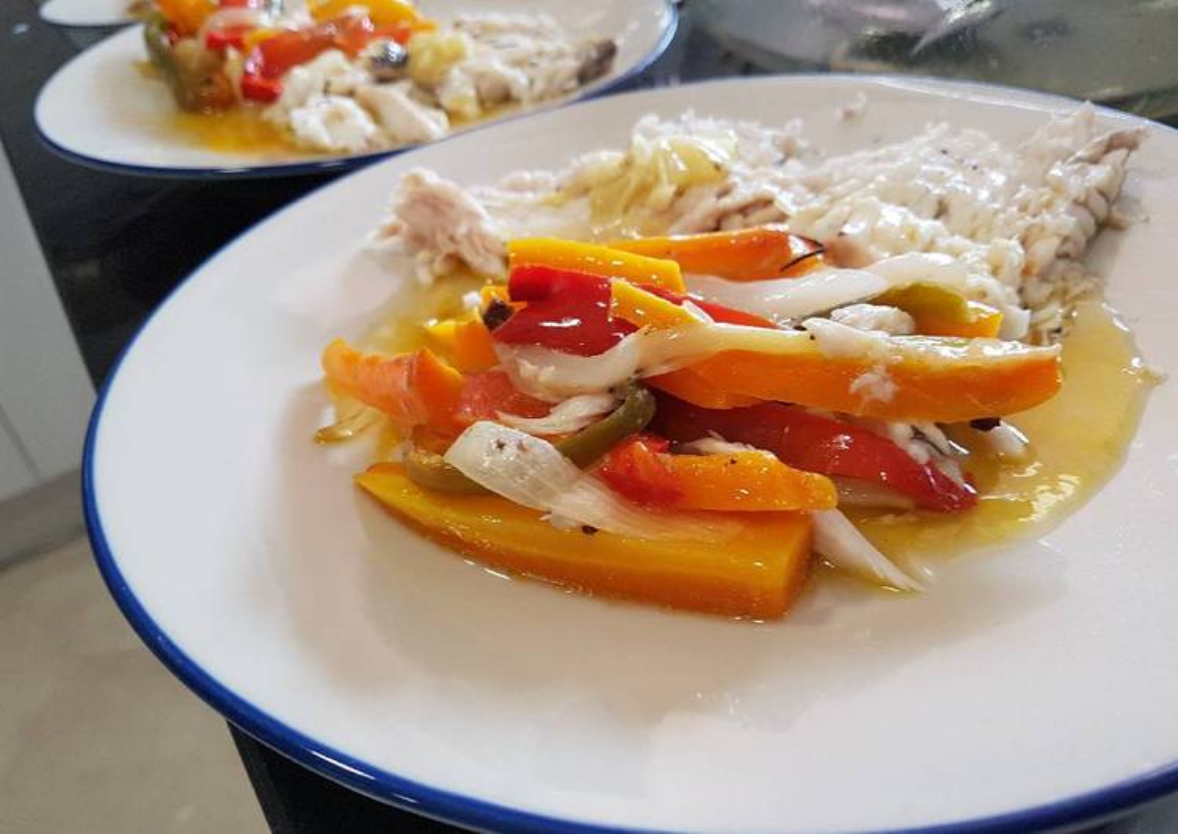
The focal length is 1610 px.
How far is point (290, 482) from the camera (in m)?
0.321
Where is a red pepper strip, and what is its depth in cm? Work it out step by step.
Pixel: (818, 449)
Endpoints: (661, 405), (974, 493)
Size in the image = sqrt((974 - 661)**2 + (493 - 405)**2) = 325 px
True size ~ 6.0 cm
Depth = focal length * true size / size in the image = 1610 * 6.0 / 325 = 29.7 cm
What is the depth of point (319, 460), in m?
0.329
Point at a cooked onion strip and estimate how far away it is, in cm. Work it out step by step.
Pixel: (568, 486)
Endpoints: (452, 446), (731, 536)
Size in the image = sqrt((731 - 452)**2 + (536 - 446)**2) = 293 px
True size ~ 5.3 cm
Depth = focal length * true size / size in the image = 1610 * 5.3 / 293 = 29.1 cm
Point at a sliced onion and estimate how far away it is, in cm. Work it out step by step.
Pixel: (634, 356)
Endpoints: (509, 375), (803, 334)
Size in the image = sqrt((803 - 509)**2 + (375 - 334)**2) = 297 px
True size ~ 5.6 cm
Depth = focal length * true size / size in the image = 1610 * 5.6 / 297 = 30.4 cm
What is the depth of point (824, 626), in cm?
27.6
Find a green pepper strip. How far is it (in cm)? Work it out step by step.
Pixel: (568, 446)
Endpoints: (414, 480), (653, 414)
Size in the image = sqrt((653 - 414)**2 + (480 - 414)**2) = 248 px
True size ~ 4.6 cm
Depth = focal length * true size / size in the image = 1610 * 4.6 / 248 = 29.9 cm
